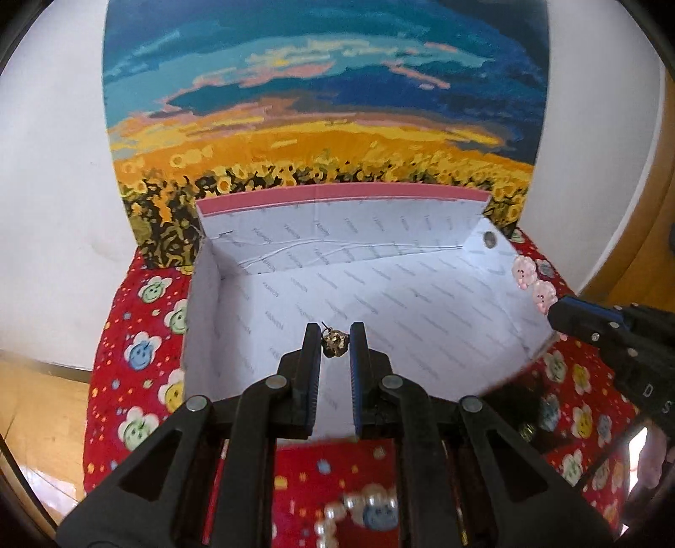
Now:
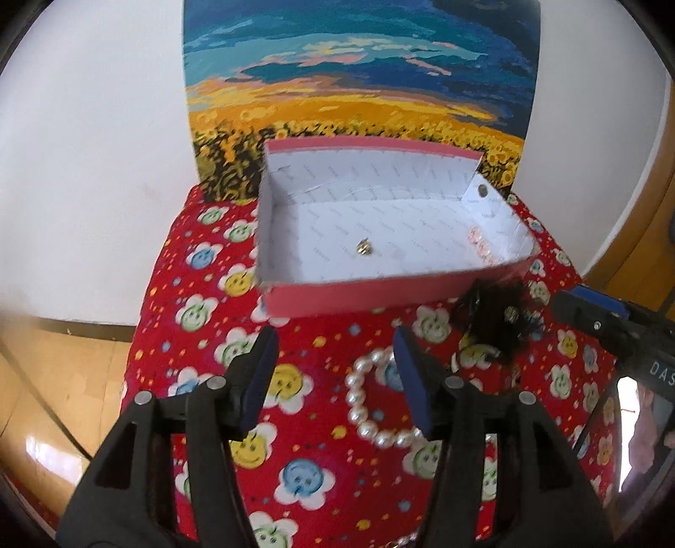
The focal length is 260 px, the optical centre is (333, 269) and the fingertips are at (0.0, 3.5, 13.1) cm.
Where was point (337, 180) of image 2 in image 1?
[301, 242]
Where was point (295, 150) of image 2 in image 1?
[238, 210]
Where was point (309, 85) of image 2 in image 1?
[256, 113]
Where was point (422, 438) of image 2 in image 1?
out of view
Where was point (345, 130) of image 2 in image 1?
[309, 172]
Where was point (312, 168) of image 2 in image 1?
[265, 230]
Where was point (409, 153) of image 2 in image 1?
[396, 201]
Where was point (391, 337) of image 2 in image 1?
[370, 472]
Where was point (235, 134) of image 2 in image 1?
[168, 187]
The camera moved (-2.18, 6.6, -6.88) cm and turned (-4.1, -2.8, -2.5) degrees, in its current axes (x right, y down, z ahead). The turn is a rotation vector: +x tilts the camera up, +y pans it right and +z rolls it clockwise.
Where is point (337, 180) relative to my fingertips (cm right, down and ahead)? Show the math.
In image 1: (301, 242)
Lens distortion: too large to triangulate
Depth ≈ 30.3 cm
Right of the camera ≈ 0.5 cm
Down from the camera ≈ -10.8 cm
Offset = (right, down, depth) - fingertips = (0.5, -10.8, 30.3) - (0.0, 3.5, 13.1) = (0.5, -14.3, 17.2) cm
If I closed now, would that point be between the fingertips? no
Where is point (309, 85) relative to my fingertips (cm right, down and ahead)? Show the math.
In image 1: (256, 113)
Lens distortion: too large to triangulate
Depth ≈ 24.1 cm
Right of the camera ≈ -2.7 cm
Down from the camera ≈ -20.9 cm
Offset = (right, down, depth) - fingertips = (-2.7, -20.9, 24.1) - (0.0, 3.5, 13.1) = (-2.7, -24.4, 11.0) cm
If I closed now, would that point be between the fingertips? no
